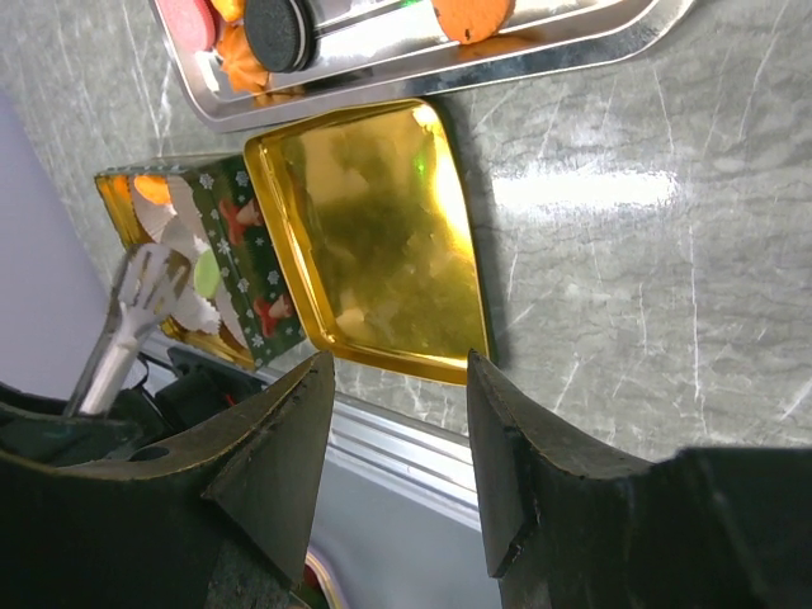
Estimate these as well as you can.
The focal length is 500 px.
**Question:** If the photo were cut along a vertical line running between the orange cookie located at (x=470, y=22) and the black cookie located at (x=281, y=34), which piece would hold the orange cookie located at (x=470, y=22), the left or right one?
**Answer:** right

**Question:** Supposing the image were spun a quarter turn four times, would the orange cookie located at (x=470, y=22) lie to the right or left of the black cookie located at (x=281, y=34)?
**Answer:** right

